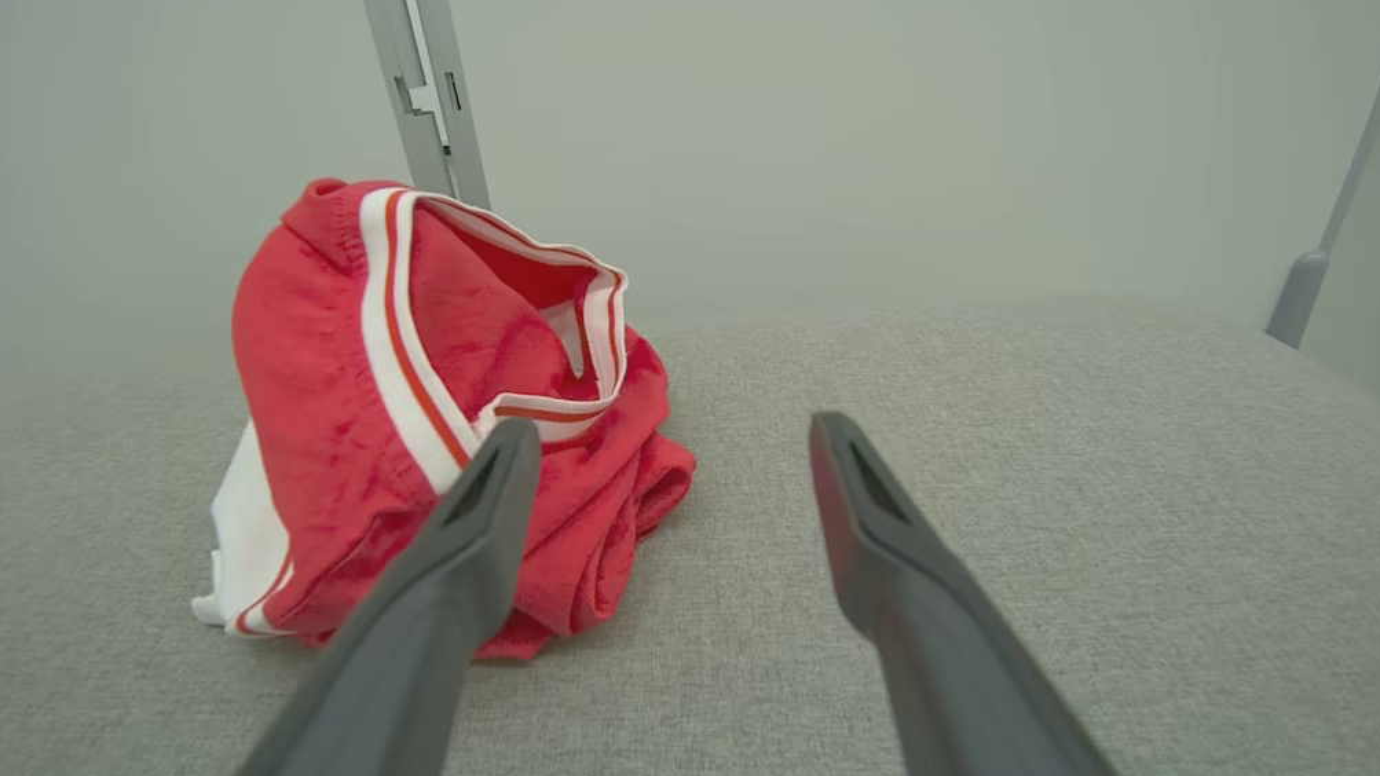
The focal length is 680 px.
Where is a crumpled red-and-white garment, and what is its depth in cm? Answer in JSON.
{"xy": [362, 384], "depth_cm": 18.6}
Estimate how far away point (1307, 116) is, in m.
0.686
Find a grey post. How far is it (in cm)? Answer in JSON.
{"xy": [423, 55], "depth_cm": 66.5}
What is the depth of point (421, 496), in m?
0.176
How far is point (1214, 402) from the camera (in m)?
0.326
